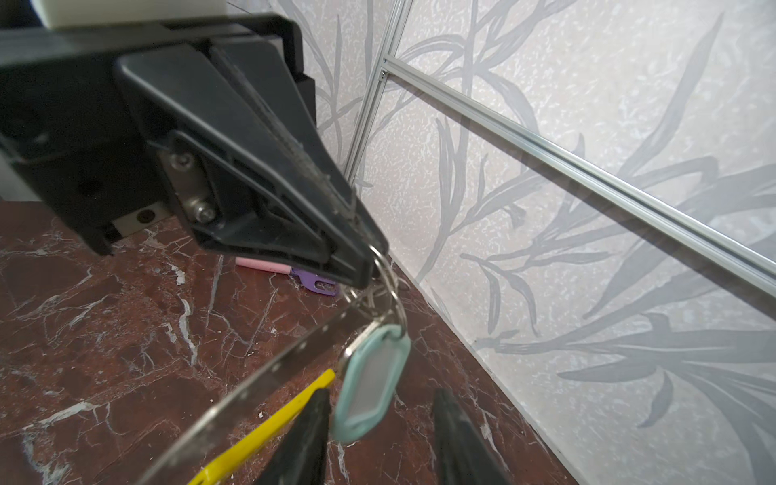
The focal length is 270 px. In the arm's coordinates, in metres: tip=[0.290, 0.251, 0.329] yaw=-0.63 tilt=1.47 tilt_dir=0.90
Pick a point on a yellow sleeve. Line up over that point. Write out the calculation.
Yellow sleeve: pixel (269, 429)
Spot straight below the gripper: below the picture
Offset right in the picture ≈ -0.032 m
Offset up in the picture ≈ -0.006 m (as if seen from straight overhead; perspective puts the point's pixel above the landing spot)
Picture right, in the arm's axes = (cos(yaw), sin(yaw)) = (cos(-0.63), sin(-0.63)) = (0.808, -0.589)
Picture up, in the arm's axes = (-sin(yaw), cos(yaw)) = (0.589, 0.808)
Move = offset right × picture right + offset up × picture up = -0.032 × (0.808, -0.589) + (-0.006) × (0.589, 0.808) = (-0.029, 0.014) m
Target = tip + move = (0.290, 0.251) + (-0.029, 0.014) = (0.261, 0.265) m
Length of the move = √((-0.029)² + 0.014²) = 0.032 m
Lined up already (within 0.02 m)? 0.032 ≥ 0.02, so no
